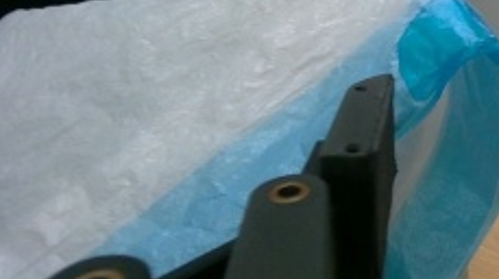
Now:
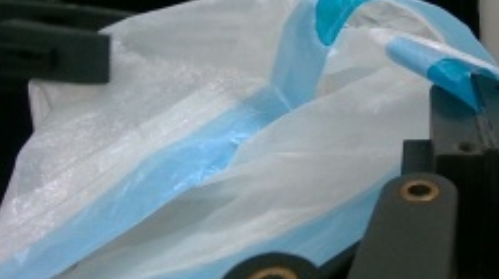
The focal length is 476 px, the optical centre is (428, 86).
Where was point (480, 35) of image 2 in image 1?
hidden
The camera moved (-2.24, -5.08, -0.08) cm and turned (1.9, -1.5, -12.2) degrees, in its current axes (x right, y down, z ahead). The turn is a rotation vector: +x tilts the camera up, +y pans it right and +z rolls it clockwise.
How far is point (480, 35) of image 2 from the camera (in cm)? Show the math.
In image 1: hidden, so can't triangulate
Depth by eye ≈ 208.2 cm
